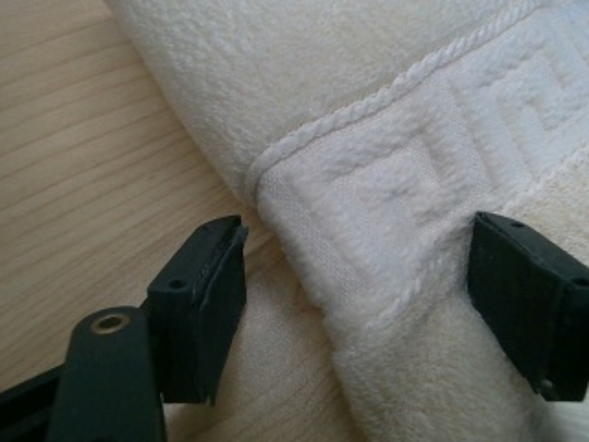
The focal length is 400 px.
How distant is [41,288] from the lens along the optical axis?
0.106 meters

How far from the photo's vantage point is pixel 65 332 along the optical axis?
0.332 feet

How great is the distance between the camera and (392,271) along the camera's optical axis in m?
0.085

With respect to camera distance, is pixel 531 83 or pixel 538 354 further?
pixel 531 83

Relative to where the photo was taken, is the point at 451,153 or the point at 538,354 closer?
the point at 538,354

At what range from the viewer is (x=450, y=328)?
85 mm

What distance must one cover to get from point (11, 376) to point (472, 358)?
0.103 metres

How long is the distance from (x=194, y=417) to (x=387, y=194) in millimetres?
69

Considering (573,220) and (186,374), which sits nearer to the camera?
(186,374)

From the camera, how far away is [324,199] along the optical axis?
86 millimetres

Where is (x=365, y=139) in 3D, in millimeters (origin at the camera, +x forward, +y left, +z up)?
(90, -16, 19)

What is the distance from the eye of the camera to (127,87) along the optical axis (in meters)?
0.141

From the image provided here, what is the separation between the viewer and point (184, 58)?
3.60 inches

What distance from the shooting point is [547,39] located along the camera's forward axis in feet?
0.356

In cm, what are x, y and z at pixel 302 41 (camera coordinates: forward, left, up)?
(9.4, -0.2, 4.2)

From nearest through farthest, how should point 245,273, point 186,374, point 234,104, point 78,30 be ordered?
point 186,374
point 234,104
point 245,273
point 78,30

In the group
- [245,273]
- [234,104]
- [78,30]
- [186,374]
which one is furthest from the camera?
[78,30]

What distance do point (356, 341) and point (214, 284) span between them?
3.1cm

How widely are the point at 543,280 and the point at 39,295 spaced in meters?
0.116

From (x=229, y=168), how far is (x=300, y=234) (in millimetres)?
23

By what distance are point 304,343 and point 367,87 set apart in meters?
0.066

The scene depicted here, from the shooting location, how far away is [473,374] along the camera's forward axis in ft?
0.262

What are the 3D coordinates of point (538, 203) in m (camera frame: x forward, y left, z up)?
(0.096, -0.061, 0.004)
